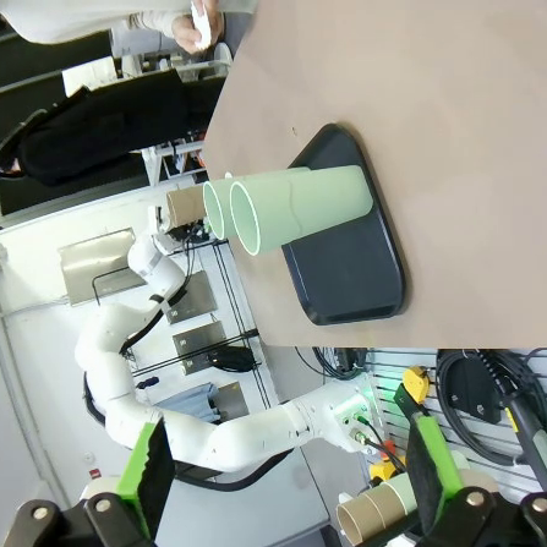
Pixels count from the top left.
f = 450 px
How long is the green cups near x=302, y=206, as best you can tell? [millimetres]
170 mm.
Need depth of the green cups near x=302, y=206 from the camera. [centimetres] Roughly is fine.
About 49 cm.
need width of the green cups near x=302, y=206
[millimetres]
roughly 72 mm
